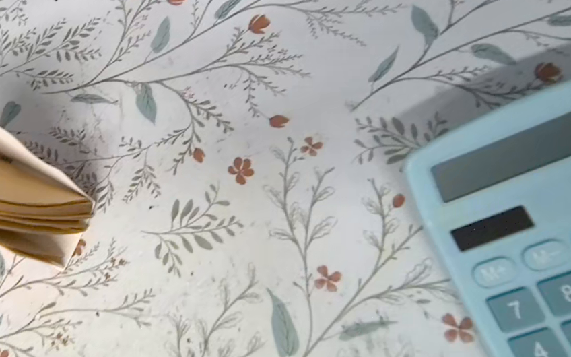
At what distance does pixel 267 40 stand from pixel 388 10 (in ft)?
0.255

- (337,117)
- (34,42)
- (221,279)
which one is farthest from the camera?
(34,42)

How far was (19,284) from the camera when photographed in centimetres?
29.6

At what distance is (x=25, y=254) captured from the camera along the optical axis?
0.855ft

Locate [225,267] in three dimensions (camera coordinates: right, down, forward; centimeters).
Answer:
(-3.9, 5.2, 29.1)

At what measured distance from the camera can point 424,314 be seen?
0.914ft

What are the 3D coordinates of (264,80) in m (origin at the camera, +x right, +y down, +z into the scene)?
(-0.016, -0.064, 0.325)

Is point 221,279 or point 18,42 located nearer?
point 221,279

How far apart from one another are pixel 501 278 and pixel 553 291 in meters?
0.019

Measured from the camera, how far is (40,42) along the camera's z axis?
35.5 cm

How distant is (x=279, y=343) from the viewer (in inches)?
10.93

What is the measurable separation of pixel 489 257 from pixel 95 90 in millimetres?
268

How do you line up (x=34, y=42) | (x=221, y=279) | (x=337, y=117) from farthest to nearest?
(x=34, y=42)
(x=337, y=117)
(x=221, y=279)

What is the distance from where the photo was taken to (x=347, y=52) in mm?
324

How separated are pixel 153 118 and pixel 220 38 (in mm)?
76

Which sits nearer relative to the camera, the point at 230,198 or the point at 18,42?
the point at 230,198

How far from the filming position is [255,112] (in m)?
0.318

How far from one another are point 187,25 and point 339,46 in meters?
0.112

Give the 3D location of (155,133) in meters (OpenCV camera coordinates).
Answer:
(-0.093, -0.030, 0.320)

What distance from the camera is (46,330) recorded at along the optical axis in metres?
0.286

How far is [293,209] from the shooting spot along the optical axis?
0.979 feet

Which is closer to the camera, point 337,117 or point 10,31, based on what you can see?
point 337,117

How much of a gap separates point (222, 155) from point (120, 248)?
0.303 ft
